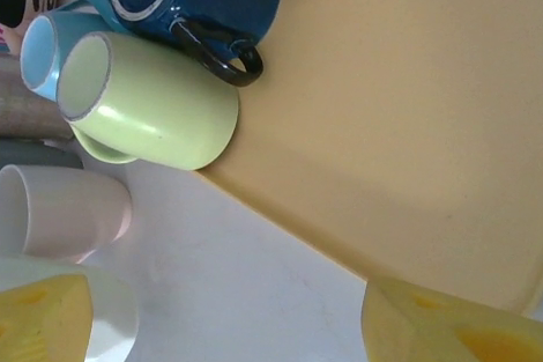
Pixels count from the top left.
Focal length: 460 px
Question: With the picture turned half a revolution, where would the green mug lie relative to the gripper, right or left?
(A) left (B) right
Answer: B

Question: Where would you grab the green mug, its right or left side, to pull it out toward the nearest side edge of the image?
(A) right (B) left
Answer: B

